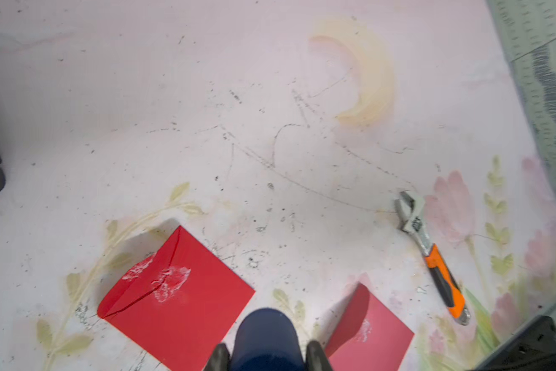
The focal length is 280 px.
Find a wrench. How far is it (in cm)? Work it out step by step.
Position in the image: (408, 204)
Edges: (403, 191), (456, 322)
Apparent size = sqrt((456 - 403)^2 + (322 - 191)^2) = 141 px
Physical size ≈ 19.4 cm
Distance from the camera = focal length * physical size / apparent size = 280 * 19.4 / 141 = 38.5 cm
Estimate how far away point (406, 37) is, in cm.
44.6
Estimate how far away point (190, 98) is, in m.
0.326
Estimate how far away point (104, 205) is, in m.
0.286
